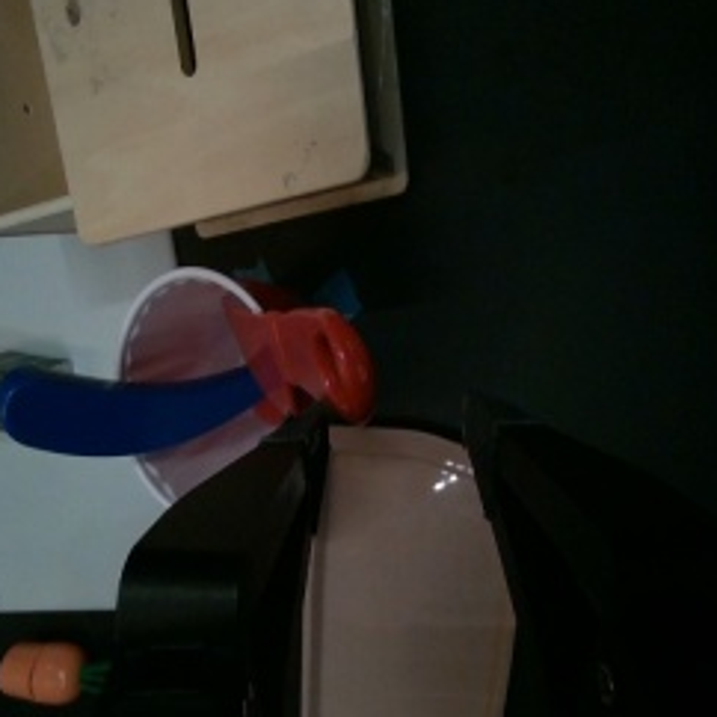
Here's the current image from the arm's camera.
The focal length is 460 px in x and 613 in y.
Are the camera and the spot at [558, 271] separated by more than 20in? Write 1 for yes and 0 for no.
0
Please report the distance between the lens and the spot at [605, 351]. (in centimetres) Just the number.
28.3
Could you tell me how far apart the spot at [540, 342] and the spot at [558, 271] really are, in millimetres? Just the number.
35
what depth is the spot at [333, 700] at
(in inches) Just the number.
14.8
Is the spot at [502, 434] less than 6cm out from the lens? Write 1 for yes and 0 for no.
0
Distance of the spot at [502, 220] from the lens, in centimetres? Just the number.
28.4
